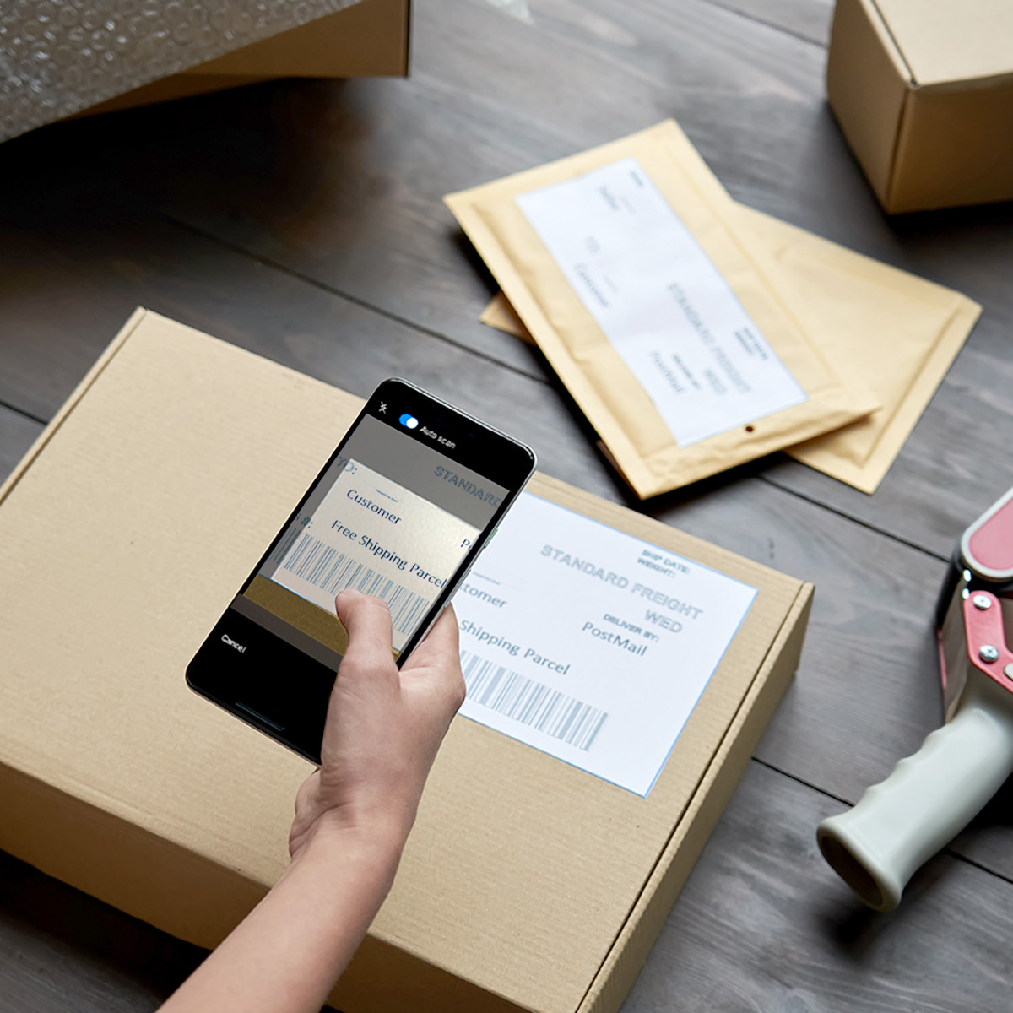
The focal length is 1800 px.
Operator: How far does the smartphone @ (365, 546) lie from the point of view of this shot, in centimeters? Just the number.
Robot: 75.5
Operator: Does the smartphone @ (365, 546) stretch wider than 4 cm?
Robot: yes
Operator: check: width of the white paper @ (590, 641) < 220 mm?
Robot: yes
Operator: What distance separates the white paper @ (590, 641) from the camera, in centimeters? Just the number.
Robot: 81.9
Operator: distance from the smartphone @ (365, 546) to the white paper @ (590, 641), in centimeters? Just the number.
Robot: 12.7
